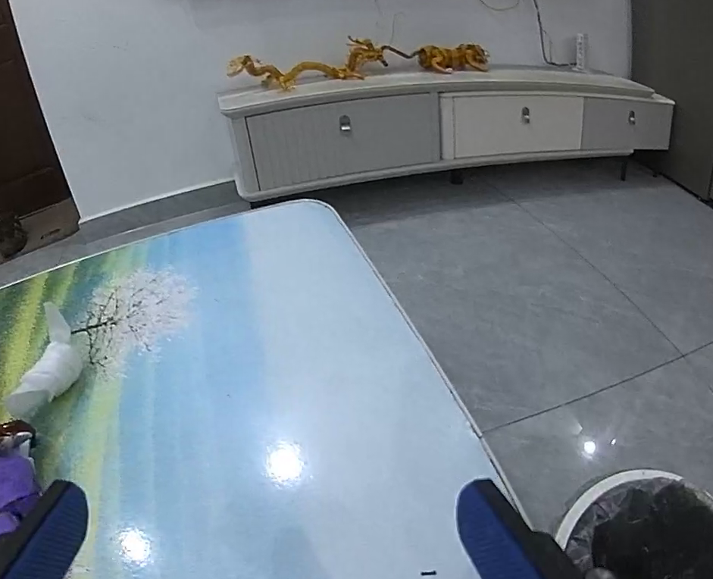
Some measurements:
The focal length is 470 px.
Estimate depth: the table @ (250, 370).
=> around 26.8 centimetres
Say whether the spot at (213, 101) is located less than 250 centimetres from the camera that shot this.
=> yes
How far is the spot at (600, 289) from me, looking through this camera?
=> around 110.2 centimetres
